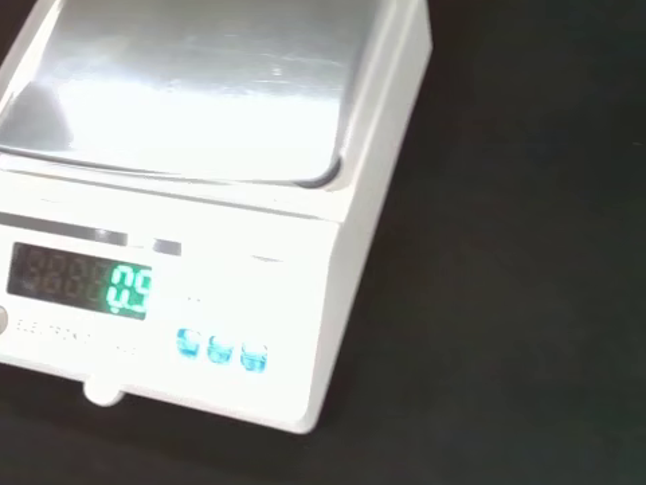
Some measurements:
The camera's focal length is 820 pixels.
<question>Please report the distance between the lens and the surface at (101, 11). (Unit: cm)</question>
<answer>43.0 cm</answer>
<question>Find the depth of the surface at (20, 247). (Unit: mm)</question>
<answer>394 mm</answer>
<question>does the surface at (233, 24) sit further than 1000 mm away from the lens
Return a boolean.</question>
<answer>false</answer>
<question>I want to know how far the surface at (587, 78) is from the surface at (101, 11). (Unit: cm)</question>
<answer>25.7 cm</answer>
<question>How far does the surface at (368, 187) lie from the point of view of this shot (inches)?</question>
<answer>15.3 in</answer>
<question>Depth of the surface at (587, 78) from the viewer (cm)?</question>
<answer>43.9 cm</answer>
